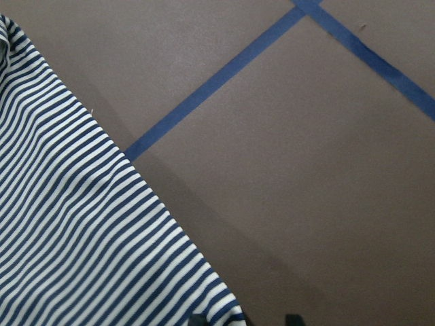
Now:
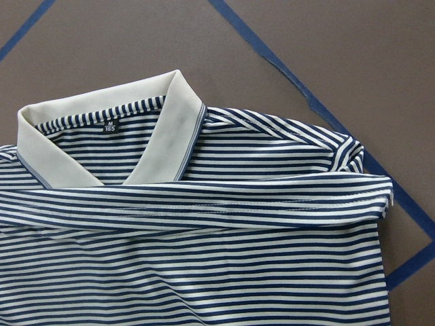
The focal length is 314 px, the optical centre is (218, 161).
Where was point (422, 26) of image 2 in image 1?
out of view
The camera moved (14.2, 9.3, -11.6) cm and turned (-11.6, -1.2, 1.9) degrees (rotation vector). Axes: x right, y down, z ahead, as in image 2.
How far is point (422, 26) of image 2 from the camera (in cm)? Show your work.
In image 1: out of view, so can't triangulate
Estimated depth ~ 24.2 cm
